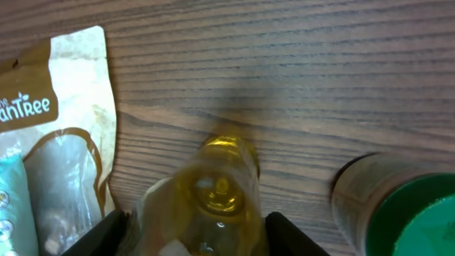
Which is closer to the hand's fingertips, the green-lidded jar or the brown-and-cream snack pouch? The green-lidded jar
